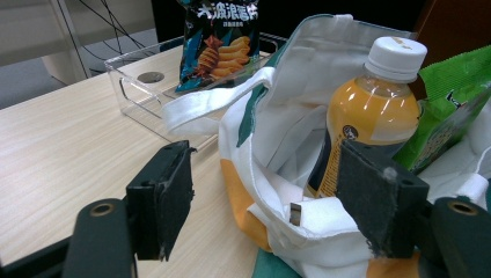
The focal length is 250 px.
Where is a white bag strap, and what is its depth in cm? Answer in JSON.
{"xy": [184, 111], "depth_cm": 20.2}
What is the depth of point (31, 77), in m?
1.756
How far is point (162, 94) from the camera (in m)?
0.274
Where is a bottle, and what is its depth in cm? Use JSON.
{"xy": [374, 112], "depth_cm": 16.0}
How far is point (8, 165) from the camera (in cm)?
28.5
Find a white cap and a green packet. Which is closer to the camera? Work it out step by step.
White cap: pixel (397, 53), depth ≈ 14.3 cm
Green packet: pixel (455, 78), depth ≈ 17.6 cm
Compare the depths: 14.3 < 17.6
Answer: white cap
